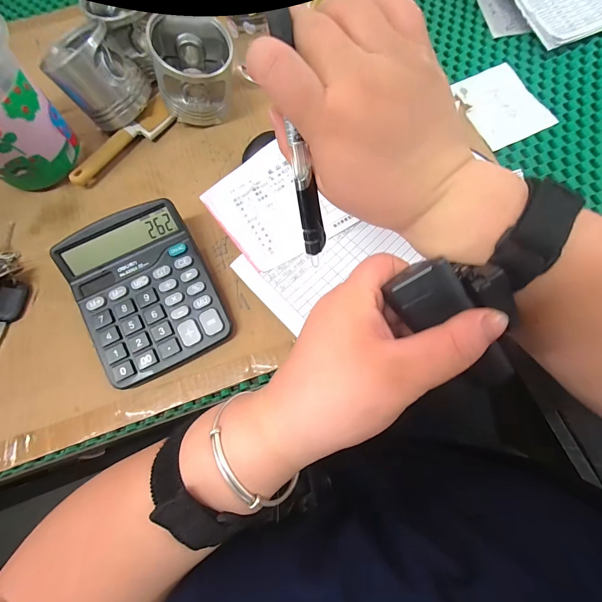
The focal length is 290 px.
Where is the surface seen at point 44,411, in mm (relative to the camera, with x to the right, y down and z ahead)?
(-232, 99, 264)

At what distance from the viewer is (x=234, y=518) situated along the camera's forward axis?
0.505ft

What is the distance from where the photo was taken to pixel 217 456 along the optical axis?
148mm

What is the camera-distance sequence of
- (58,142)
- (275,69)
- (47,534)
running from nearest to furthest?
(275,69)
(47,534)
(58,142)

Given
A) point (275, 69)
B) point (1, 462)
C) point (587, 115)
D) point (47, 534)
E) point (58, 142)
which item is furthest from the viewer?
point (587, 115)

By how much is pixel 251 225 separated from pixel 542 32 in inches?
16.85

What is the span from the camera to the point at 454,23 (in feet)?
1.305

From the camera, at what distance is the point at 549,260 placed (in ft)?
0.465

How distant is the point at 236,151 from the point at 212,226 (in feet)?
0.341

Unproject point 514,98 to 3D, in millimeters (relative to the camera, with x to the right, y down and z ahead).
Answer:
(255, -243, 352)

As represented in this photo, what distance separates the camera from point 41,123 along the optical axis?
28.8cm

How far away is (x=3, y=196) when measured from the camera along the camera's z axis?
1.078ft

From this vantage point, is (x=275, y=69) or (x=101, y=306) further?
(x=101, y=306)

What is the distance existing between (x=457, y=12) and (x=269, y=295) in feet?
1.581

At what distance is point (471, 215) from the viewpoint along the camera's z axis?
0.153 metres

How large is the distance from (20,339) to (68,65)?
0.277 m

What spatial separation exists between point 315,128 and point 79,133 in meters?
0.374

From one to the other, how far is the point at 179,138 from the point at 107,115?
0.081 m

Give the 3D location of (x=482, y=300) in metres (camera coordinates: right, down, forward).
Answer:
(0.086, 0.000, 0.139)

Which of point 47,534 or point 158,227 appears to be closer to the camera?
point 47,534

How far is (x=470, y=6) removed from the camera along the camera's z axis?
1.337ft

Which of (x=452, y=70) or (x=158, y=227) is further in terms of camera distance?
(x=452, y=70)

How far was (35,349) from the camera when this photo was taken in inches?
11.18
